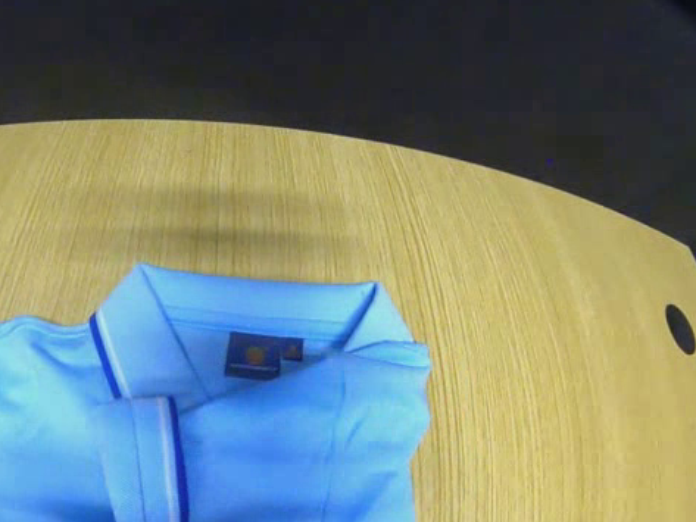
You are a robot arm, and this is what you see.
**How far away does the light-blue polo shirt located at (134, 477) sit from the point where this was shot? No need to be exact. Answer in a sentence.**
The distance from the camera to the light-blue polo shirt located at (134, 477) is 128 mm.

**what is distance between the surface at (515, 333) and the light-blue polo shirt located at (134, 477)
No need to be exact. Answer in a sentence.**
The surface at (515, 333) and the light-blue polo shirt located at (134, 477) sit about 271 mm from each other.

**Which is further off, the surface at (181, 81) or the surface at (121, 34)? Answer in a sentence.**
Of the surface at (181, 81) and the surface at (121, 34), the one sitting further away is the surface at (181, 81).

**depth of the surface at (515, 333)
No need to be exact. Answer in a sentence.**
From the look of it, the surface at (515, 333) is 319 mm from the camera.

